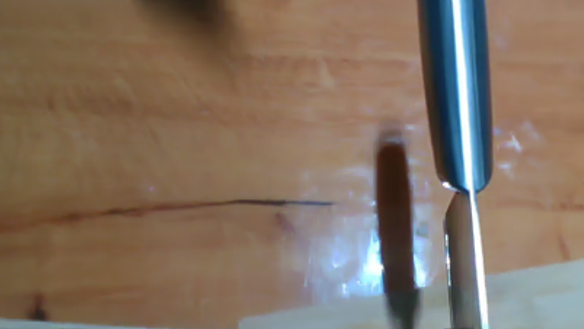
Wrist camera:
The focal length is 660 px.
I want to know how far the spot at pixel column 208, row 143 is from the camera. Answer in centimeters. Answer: 45.3
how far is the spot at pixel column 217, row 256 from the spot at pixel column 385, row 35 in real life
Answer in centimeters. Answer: 19.1
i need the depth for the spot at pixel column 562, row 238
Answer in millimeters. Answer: 412
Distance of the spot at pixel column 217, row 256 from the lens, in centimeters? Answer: 43.0
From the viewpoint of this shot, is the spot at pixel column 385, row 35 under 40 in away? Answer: Yep
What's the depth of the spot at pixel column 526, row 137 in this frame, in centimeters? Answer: 43.4
